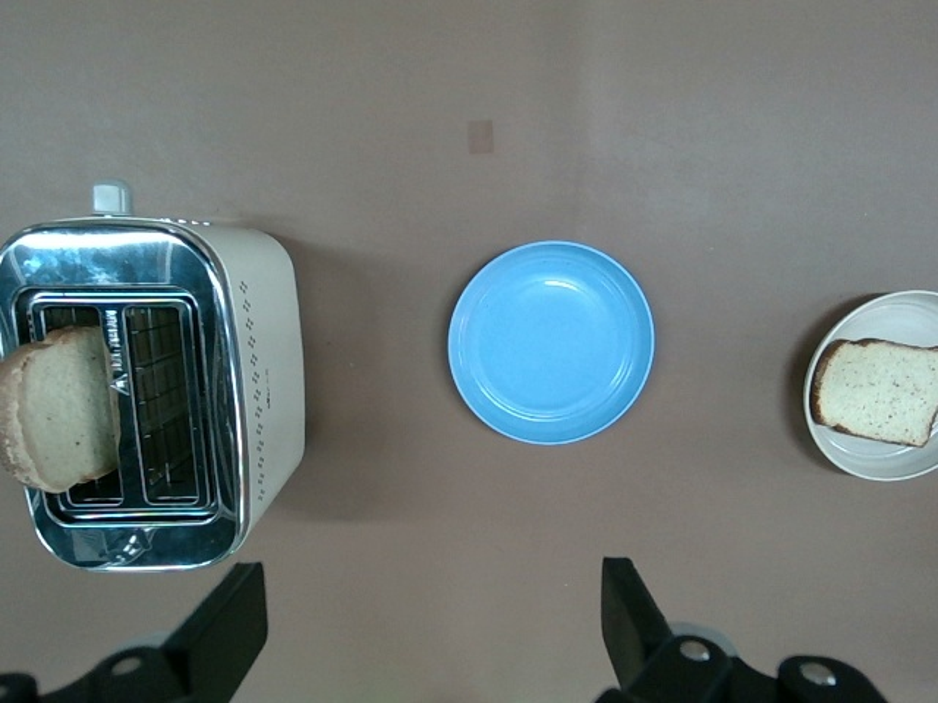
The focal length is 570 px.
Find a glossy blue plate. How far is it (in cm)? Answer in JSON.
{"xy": [550, 341], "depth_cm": 56.1}
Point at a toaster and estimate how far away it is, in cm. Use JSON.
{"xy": [147, 393], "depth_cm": 39.2}
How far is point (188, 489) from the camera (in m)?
0.402
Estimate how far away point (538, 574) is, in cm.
61.7
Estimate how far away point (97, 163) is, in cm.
51.8
